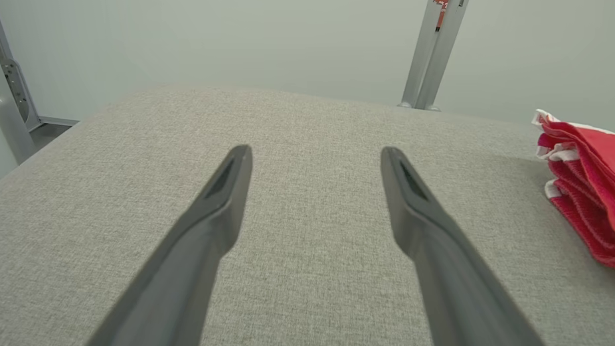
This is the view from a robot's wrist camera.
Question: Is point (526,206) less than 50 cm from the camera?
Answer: yes

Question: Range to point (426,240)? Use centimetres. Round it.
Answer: 8 cm

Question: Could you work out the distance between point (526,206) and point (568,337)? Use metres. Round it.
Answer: 0.12 m

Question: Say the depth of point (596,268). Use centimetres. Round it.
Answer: 24 cm

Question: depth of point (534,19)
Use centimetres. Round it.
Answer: 63 cm

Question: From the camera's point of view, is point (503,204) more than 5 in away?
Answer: yes

